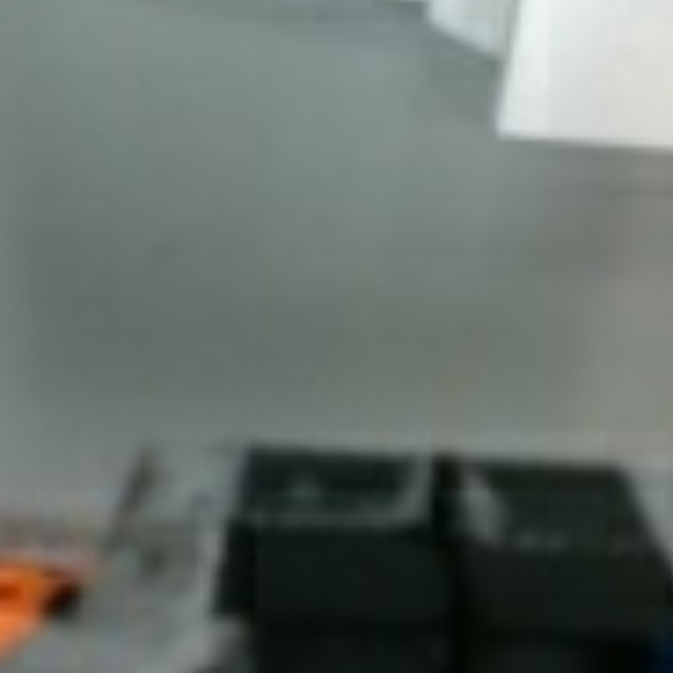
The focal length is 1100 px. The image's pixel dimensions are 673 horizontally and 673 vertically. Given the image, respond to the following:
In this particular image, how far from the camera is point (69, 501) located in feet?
0.679

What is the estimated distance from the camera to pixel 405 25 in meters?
0.171

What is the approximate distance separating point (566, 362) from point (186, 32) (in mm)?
81

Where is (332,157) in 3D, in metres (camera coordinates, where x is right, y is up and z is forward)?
(-0.001, 0.029, 0.179)

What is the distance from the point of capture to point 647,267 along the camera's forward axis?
180 mm

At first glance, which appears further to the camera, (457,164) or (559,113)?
(457,164)

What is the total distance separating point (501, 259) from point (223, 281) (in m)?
0.047

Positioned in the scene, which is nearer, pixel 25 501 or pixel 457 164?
pixel 457 164

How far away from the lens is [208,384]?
0.195 meters

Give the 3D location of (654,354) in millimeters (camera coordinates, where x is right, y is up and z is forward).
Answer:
(54, -3, 185)

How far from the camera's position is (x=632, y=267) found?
0.592 ft

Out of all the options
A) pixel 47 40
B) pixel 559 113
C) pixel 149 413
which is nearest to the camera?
pixel 559 113

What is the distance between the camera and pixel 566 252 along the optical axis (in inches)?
7.11

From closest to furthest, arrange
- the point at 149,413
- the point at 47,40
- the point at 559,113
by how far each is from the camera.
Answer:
1. the point at 559,113
2. the point at 47,40
3. the point at 149,413

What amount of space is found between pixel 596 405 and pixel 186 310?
72mm

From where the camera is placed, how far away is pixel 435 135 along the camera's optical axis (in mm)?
176

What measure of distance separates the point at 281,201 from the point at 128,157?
2.5 cm

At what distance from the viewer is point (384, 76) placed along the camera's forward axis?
174 mm

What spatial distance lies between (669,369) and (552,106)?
2.36 inches

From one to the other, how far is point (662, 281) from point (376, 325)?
0.156ft

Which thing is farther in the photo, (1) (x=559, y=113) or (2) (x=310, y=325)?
(2) (x=310, y=325)

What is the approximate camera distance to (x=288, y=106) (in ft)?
0.580

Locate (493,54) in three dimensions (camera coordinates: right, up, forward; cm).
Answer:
(2.3, 4.0, 16.0)
